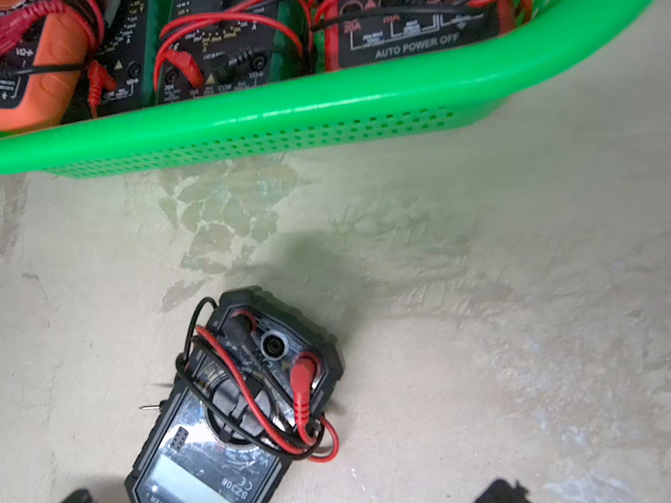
<question>depth of the green basket seen at [223, 121]
Use millimetres.</question>
<answer>approximately 149 millimeters</answer>
<question>Who's farther from the camera here, point [222, 52] or the small black multimeter seen at [228, 428]?</question>
<answer>point [222, 52]</answer>
<question>Compute the norm of the vector from point [358, 369] to the green basket seen at [223, 121]. Use millimetres.</question>
<answer>approximately 134 millimeters</answer>
